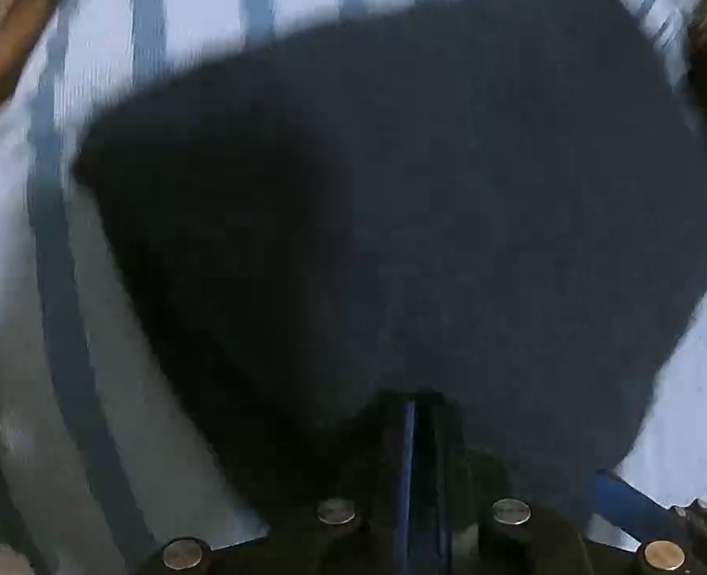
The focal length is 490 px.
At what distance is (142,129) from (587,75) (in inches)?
6.99

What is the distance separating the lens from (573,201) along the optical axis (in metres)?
0.166

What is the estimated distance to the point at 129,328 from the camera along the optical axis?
0.144 meters

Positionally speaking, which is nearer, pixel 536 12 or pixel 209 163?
pixel 209 163

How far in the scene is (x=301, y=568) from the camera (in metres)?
0.063

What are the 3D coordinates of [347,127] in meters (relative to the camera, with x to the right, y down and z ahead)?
(-0.002, -0.047, 0.138)

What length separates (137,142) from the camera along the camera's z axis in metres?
0.133

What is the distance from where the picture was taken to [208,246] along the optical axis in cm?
12.9

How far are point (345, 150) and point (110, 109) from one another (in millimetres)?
83

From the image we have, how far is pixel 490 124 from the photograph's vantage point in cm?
15.8

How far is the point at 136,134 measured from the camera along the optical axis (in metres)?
0.133

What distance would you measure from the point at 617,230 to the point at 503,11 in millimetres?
104

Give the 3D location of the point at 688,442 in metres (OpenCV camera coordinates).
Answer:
(0.310, 0.150, 0.366)

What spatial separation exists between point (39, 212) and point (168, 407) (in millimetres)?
78

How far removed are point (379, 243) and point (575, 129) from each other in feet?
0.336

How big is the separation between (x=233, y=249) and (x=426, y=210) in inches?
2.23

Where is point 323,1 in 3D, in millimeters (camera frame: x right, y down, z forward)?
(-16, -118, 178)

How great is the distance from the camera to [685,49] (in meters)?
0.378

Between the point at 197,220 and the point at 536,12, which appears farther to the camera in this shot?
the point at 536,12

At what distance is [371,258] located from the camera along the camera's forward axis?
5.20 inches
